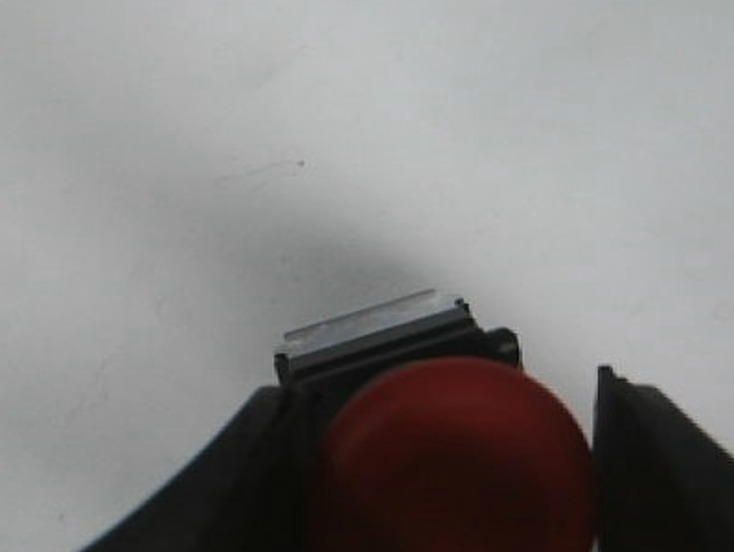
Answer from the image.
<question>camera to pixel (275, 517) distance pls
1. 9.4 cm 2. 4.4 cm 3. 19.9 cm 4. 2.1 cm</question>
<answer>1. 9.4 cm</answer>
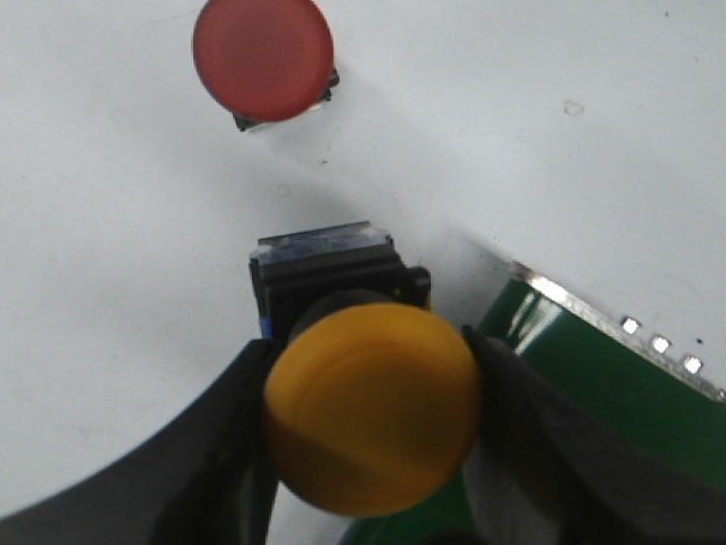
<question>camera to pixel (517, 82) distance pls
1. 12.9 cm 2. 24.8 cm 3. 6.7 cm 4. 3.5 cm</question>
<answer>2. 24.8 cm</answer>
